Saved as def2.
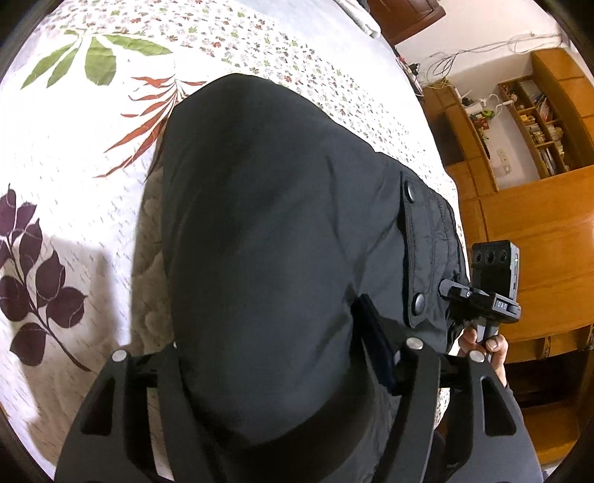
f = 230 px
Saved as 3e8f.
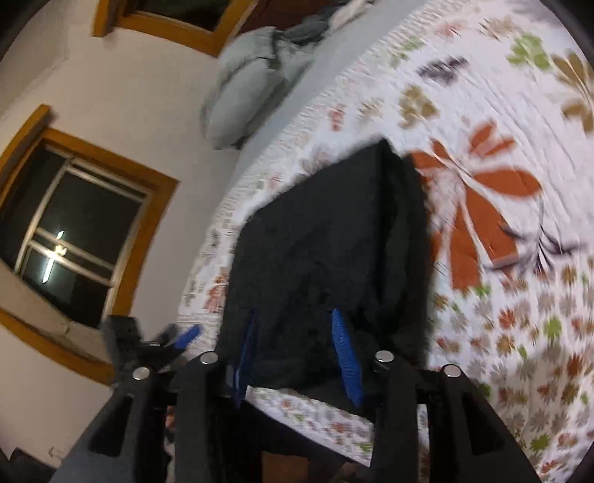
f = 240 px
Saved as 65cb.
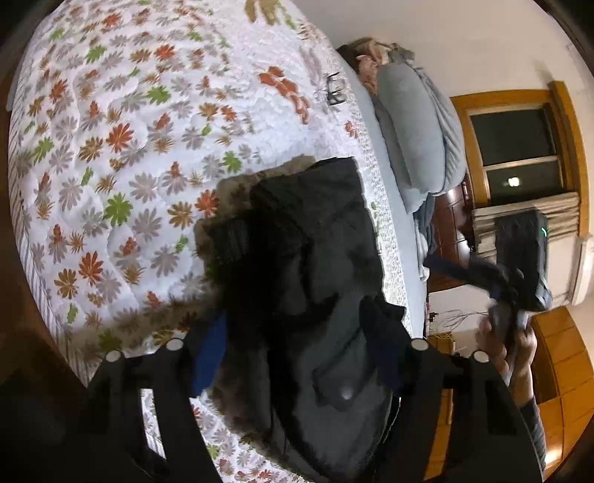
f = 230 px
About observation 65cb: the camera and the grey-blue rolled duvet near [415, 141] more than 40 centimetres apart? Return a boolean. true
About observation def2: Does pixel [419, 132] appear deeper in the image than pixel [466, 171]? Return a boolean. false
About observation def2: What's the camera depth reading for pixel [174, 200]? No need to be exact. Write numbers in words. eight centimetres
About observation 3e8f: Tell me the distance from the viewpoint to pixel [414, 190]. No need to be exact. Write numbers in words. seventeen centimetres
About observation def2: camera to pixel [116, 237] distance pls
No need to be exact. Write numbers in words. eight centimetres
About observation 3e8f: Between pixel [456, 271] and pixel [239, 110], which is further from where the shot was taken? pixel [239, 110]
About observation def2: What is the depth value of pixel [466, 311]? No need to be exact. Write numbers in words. twenty centimetres
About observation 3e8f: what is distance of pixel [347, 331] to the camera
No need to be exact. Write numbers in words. nine centimetres
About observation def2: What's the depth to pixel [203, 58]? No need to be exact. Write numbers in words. thirteen centimetres
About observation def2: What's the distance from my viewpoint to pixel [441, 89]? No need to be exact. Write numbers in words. one hundred fifty centimetres
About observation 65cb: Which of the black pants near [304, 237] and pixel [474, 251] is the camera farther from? pixel [474, 251]
